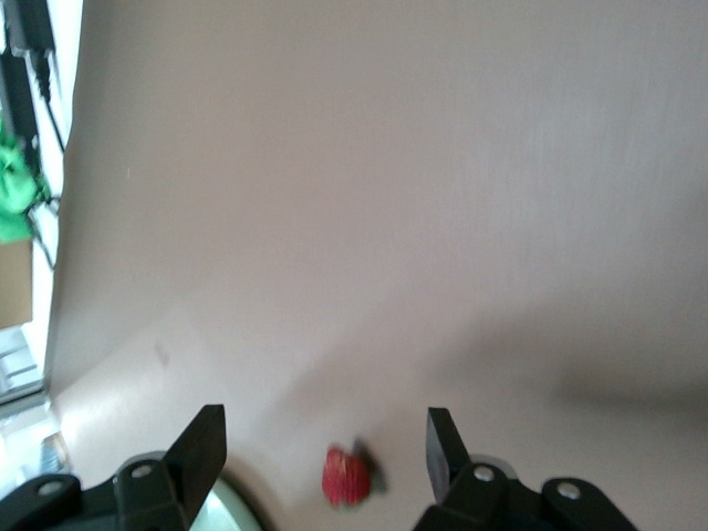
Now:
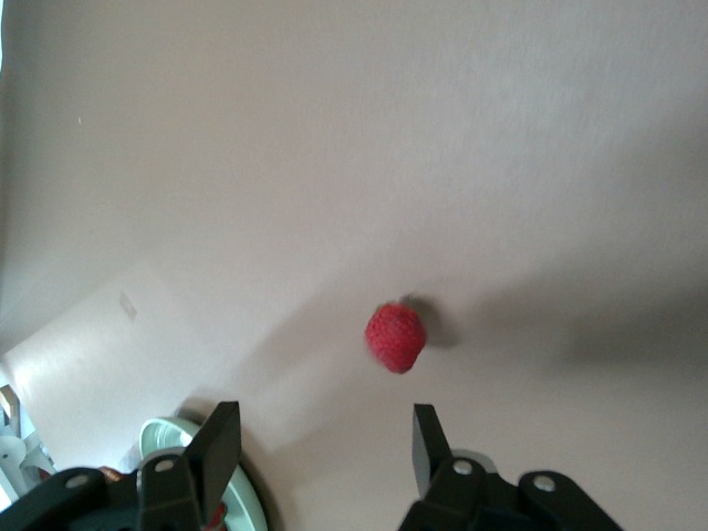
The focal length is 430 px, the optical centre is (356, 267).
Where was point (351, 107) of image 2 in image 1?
[369, 145]
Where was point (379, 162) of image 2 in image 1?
[398, 198]
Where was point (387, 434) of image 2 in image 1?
[411, 499]
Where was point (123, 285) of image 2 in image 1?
[158, 330]
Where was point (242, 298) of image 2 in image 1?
[265, 343]
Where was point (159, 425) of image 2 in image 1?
hidden
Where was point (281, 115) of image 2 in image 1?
[303, 157]
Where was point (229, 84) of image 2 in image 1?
[256, 130]
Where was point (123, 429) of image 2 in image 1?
hidden
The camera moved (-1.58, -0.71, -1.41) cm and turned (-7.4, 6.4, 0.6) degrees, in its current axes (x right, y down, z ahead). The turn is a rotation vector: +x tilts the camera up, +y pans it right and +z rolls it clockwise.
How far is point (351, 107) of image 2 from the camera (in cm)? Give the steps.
Match in image 1: (369, 145)
Lens distortion: small
With the camera's turn undone = (369, 145) rotated by (7.4, -6.4, -0.6) degrees = (319, 82)
Shift in x = 319 - 351 = -32 px
Pixels from centre = 319 - 356 = -37 px
Depth = (focal length · move right - pixels from centre · move ahead) / shift = (430 · (-1.58) - (-37) · (-1.41)) / (-32) = (-679.4 - 52.17) / (-32) = -731.57 / (-32) = 22.9 cm
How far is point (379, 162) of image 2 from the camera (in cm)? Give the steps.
Match in image 1: (398, 198)
Lens distortion: small
With the camera's turn undone = (398, 198) rotated by (7.4, -6.4, -0.6) degrees = (349, 140)
Shift in x = 349 - 379 = -30 px
Pixels from centre = 349 - 356 = -7 px
Depth = (focal length · move right - pixels from centre · move ahead) / shift = (430 · (-1.58) - (-7) · (-1.41)) / (-30) = (-679.4 - 9.87) / (-30) = -689.27 / (-30) = 23.0 cm
